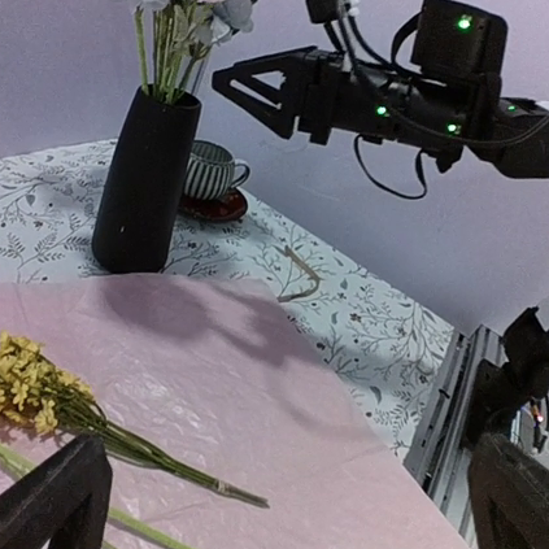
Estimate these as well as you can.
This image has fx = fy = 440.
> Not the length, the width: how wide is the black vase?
8.3 cm
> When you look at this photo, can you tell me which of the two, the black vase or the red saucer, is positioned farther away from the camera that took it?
The red saucer
